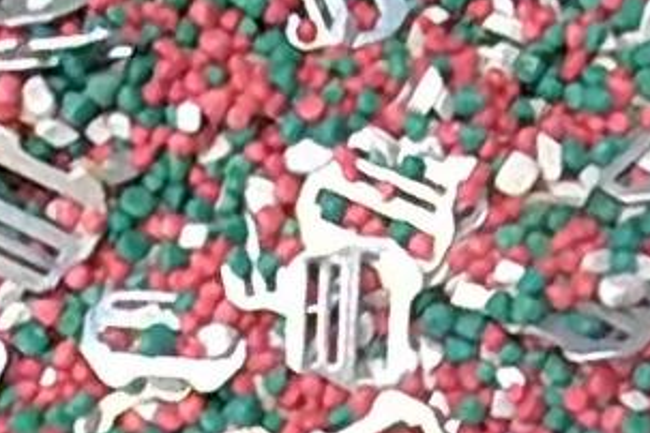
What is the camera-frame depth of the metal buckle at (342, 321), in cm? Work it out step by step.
Edges: (354, 237), (354, 386)
Actual size parallel to the image plane: about 5.5 cm
Apparent size = 386 - 237 = 149 px
Focal length: about 1310 px
Depth = focal length * actual size / apparent size = 1310 * 5.5 / 149 = 48.4 cm
